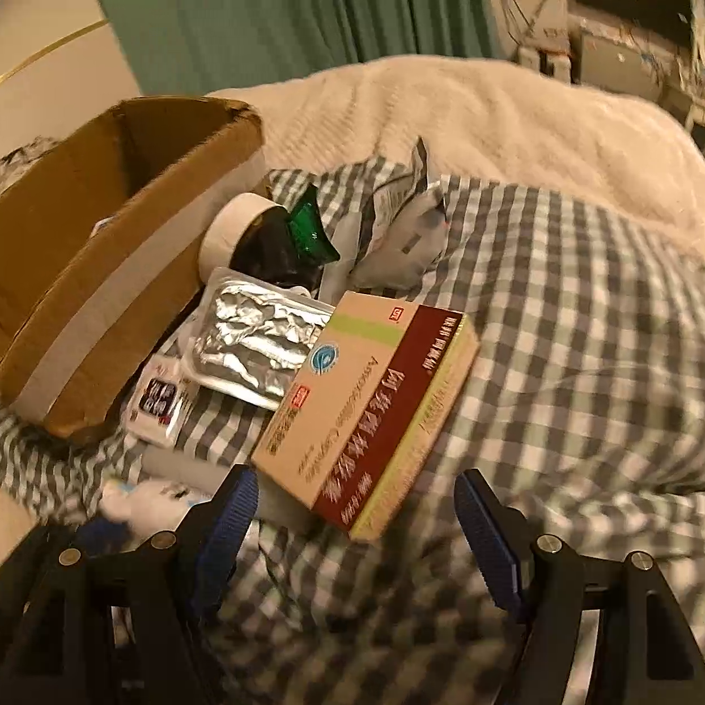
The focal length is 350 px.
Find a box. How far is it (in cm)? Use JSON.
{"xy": [356, 425], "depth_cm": 14.6}
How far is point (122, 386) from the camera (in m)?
0.217
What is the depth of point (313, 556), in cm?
16.2
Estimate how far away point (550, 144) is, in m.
0.279
